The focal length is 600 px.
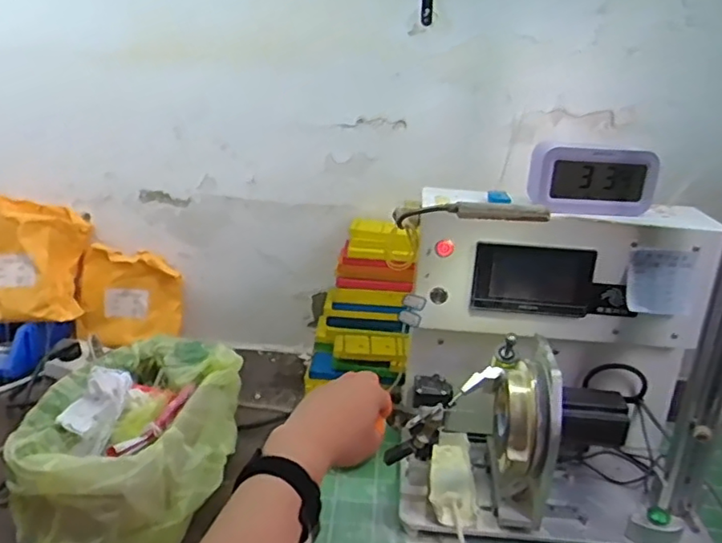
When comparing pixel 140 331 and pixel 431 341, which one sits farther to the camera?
pixel 140 331

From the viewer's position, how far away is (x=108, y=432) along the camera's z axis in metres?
0.680

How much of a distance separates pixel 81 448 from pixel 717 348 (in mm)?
675

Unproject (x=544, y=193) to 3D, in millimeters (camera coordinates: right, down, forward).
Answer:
(203, -86, 653)

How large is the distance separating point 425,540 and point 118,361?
0.430 metres

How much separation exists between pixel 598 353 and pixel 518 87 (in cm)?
51.8

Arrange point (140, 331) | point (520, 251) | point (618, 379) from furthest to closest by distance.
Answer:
point (140, 331)
point (618, 379)
point (520, 251)

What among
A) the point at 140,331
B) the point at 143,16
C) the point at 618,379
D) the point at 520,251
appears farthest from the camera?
the point at 140,331

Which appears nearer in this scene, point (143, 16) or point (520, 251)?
point (520, 251)

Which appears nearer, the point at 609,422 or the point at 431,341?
the point at 609,422

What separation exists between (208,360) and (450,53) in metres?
0.520

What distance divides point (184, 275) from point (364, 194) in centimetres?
32.6

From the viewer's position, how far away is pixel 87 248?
96.4 cm

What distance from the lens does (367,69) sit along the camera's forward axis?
865 millimetres

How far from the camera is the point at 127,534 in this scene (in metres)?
0.594

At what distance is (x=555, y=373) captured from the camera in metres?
0.599

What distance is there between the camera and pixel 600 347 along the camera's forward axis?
70.4 cm

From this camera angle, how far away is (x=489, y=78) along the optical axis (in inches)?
31.06

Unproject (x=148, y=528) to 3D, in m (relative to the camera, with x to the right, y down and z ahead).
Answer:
(-0.210, 0.253, 0.607)

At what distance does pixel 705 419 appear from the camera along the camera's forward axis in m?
0.629

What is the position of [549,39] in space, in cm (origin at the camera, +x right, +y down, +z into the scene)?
(29.4, -36.0, 90.8)

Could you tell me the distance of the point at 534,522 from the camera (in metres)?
0.640

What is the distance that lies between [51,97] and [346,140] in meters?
0.461
